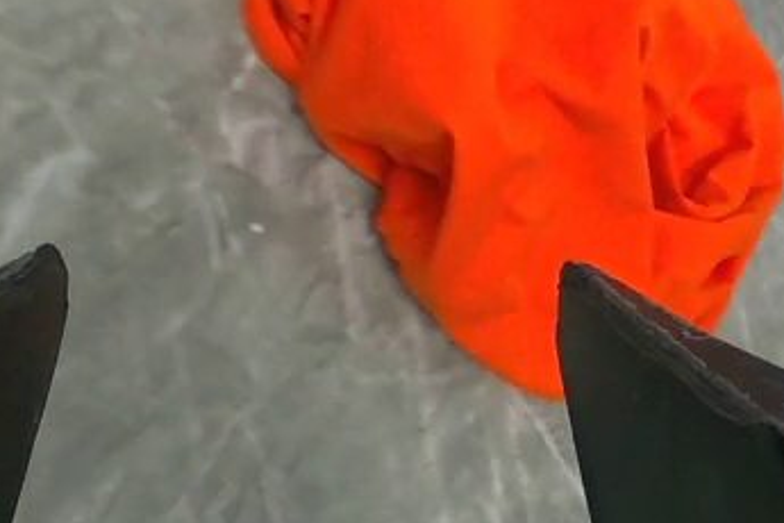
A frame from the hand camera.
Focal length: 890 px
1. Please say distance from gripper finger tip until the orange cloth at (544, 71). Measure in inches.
8.2
